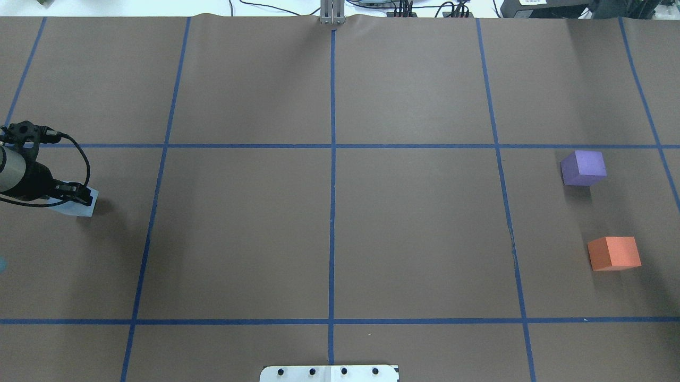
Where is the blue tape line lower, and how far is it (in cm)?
(2, 321), 74.3 cm
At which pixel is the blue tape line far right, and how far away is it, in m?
(664, 163), 0.894 m
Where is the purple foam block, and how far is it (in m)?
(581, 167), 0.822 m
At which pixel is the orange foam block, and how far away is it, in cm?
(606, 253), 75.5 cm
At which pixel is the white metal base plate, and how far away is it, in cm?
(332, 373), 71.0 cm
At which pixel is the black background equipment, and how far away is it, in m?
(599, 9), 1.143 m
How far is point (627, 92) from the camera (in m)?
0.97
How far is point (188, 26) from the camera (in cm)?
102.1
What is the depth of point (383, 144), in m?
0.90
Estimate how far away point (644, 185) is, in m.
0.87
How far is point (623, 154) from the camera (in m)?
0.90
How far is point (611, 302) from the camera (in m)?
0.79
